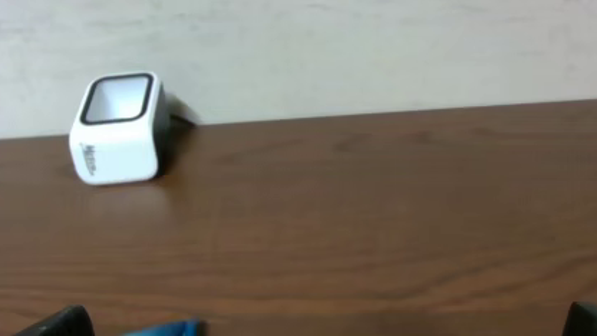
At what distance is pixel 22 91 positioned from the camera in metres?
0.629

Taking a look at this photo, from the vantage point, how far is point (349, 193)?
0.457 metres

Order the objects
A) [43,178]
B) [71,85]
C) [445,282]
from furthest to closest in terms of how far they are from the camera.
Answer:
[71,85]
[43,178]
[445,282]

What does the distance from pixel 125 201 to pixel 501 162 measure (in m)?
0.392

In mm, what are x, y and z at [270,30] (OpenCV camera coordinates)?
(-34, -168, 578)

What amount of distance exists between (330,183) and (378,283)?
0.152 metres

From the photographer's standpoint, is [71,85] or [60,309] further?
[71,85]

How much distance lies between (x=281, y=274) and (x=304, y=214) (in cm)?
8.1

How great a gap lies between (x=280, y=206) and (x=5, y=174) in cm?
35.4

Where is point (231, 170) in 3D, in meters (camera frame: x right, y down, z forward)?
(-0.073, 0.003, 0.523)

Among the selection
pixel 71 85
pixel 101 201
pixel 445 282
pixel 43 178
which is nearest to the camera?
pixel 445 282

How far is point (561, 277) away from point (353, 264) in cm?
15.4

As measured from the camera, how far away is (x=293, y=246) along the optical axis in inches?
15.46

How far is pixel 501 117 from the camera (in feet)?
1.892

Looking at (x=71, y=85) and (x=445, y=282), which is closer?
(x=445, y=282)

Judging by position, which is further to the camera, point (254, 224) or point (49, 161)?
point (49, 161)

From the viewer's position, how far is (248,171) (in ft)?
1.691

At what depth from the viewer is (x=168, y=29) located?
58.3cm

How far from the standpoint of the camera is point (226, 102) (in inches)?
24.63

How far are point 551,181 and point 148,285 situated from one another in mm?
380

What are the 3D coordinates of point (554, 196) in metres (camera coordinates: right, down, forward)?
(0.238, 0.026, 0.418)

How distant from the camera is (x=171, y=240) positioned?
1.368 ft

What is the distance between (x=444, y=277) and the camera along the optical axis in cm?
34.1
